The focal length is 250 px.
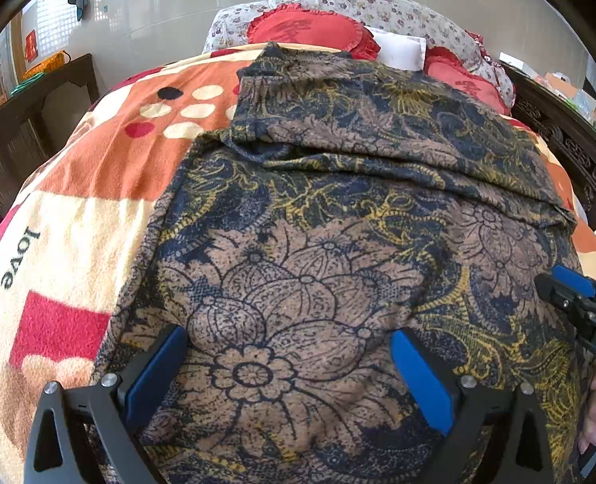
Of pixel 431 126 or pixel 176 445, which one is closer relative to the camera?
pixel 176 445

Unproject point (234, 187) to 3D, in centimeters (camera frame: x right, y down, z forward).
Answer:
(-4.1, -3.6, 15.3)

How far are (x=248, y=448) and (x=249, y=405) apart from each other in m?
0.019

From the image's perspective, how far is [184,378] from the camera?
8.4 cm

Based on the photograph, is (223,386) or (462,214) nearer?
(223,386)

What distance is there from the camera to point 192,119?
0.679 feet

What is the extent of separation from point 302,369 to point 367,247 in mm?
73

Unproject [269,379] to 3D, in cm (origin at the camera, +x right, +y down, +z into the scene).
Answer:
(-1.1, 5.6, 8.7)

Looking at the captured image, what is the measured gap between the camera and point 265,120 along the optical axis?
7.47 inches

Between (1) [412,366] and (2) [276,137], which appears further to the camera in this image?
(2) [276,137]

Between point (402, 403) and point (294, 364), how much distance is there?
51 mm

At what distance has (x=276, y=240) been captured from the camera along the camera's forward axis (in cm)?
13.1

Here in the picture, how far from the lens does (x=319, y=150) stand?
17.7 centimetres

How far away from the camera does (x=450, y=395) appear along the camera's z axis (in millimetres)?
54

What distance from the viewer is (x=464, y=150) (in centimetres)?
19.6

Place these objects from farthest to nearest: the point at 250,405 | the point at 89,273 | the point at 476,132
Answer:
the point at 476,132, the point at 89,273, the point at 250,405

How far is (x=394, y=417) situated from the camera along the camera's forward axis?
0.076 metres

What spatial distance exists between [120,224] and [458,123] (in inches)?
13.27

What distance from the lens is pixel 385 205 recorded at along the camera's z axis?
15.3cm

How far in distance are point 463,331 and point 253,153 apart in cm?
17.9

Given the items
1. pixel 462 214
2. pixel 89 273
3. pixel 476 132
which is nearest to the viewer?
pixel 89 273

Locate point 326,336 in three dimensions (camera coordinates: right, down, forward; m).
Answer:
(0.013, 0.041, 0.100)
